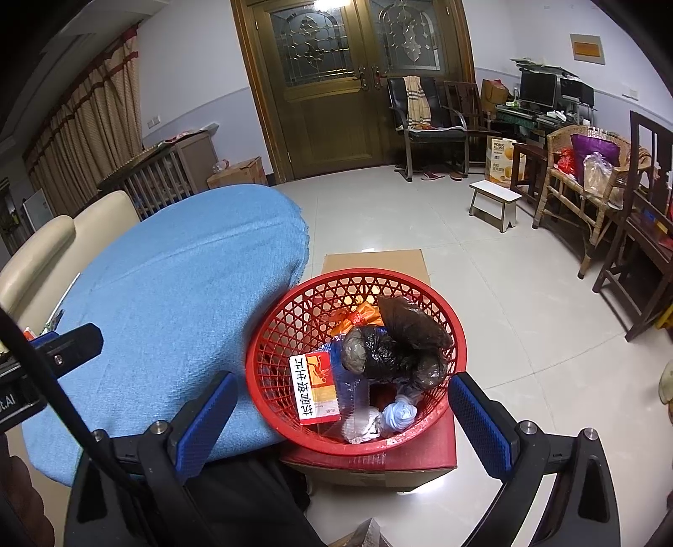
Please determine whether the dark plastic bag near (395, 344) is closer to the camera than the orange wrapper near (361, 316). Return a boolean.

true

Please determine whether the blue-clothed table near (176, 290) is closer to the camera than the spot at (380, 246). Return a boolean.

true

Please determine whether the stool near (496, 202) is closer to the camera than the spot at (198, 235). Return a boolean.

false

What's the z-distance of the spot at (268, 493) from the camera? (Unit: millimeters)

roughly 211mm

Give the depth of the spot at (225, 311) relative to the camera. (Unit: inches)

roughly 10.3in

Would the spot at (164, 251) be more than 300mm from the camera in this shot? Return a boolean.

true

